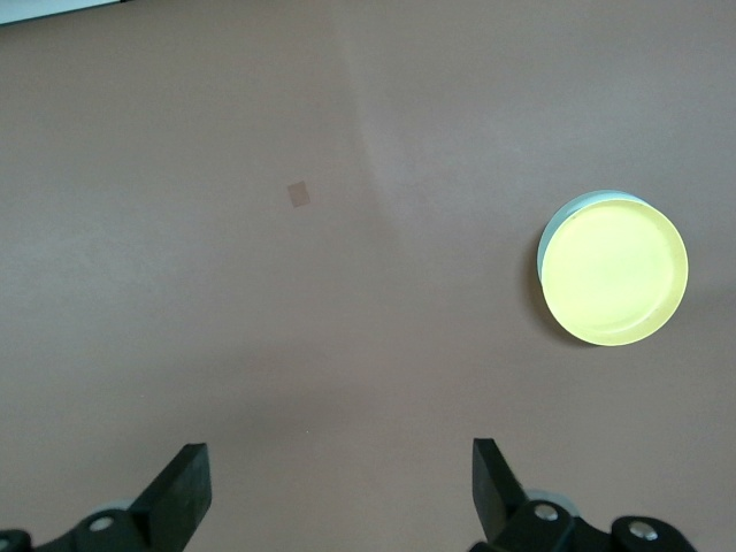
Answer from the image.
Tell me whether the spot at <143, 505> is closer to the camera than the spot at <77, 393>.
[1] Yes [2] No
[1]
Calculate the distance from the spot at <277, 20> to the spot at <222, 269>.
[1] 61.8 centimetres [2] 32.5 centimetres
[2]
Say whether the spot at <159, 191> is located less than 80 centimetres from the camera that shot this.
[1] No [2] Yes
[2]
How far is it from the spot at <77, 393> over to the spot at <159, 191>?
[1] 4.6 centimetres [2] 8.6 centimetres [3] 16.0 centimetres [4] 29.7 centimetres
[4]
Range to the spot at <381, 338>?
[1] 59.3 centimetres [2] 30.1 centimetres [3] 116.8 centimetres
[1]
Depth of the spot at <277, 20> from the viewer?
[1] 55.9 centimetres [2] 31.7 centimetres [3] 17.9 centimetres [4] 10.2 centimetres
[1]
what is distance of the spot at <167, 453> to the camera
[1] 9.4 centimetres [2] 17.5 centimetres [3] 60.6 centimetres [4] 32.6 centimetres
[3]
Could you estimate how far the spot at <222, 269> is from the camera?
[1] 205.6 centimetres [2] 58.6 centimetres [3] 135.3 centimetres [4] 89.0 centimetres
[2]
